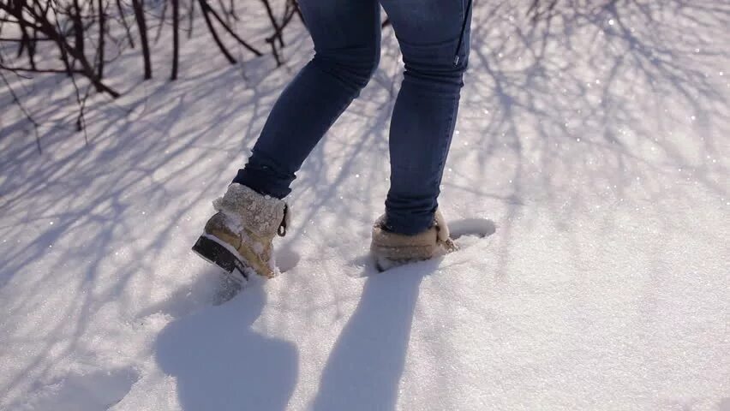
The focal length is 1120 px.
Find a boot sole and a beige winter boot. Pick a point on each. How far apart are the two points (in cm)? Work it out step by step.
Boot sole: pixel (223, 259), depth ~ 223.1 cm
Beige winter boot: pixel (243, 233), depth ~ 223.6 cm
Difference across the image ~ 6.5 cm
Depth difference = 223.6 - 223.1 = 0.5 cm
Total distance = sqrt(difference across the image**2 + depth difference**2) = sqrt(6.5**2 + 0.5**2) = 6.5 cm
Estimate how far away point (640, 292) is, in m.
2.126
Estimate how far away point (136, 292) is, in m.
2.303
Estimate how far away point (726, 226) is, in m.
2.285
